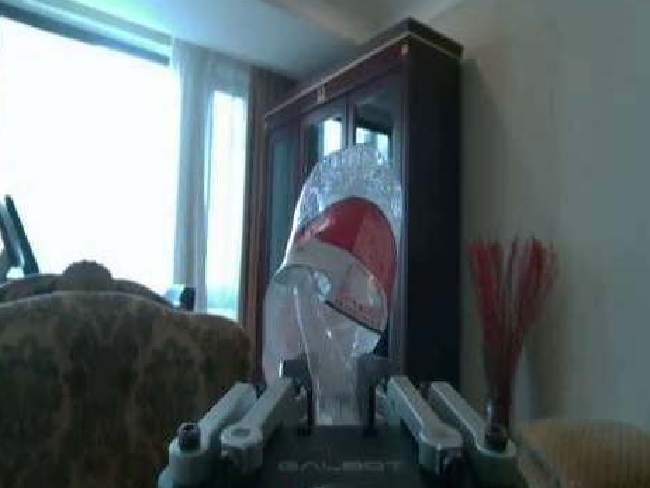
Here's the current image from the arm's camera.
Q1. Estimate the distance from the camera to the point at <418, 296>. Use m.
A1. About 2.25 m.

Q2. How far does the point at <33, 474> lie from the point of view of this shot? Use m.
A2. About 1.06 m.

Q3. Which sits in front relative to the camera, the point at <619, 328> or the point at <148, 165>?
A3. The point at <619, 328>.

Q4. How much further from the lens than the point at <566, 4> is the point at <114, 85>? Use m.
A4. About 1.24 m.

